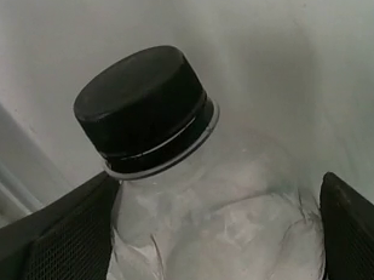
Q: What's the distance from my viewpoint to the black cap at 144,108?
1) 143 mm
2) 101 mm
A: 2)
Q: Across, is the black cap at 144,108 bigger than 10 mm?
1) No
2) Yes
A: 2)
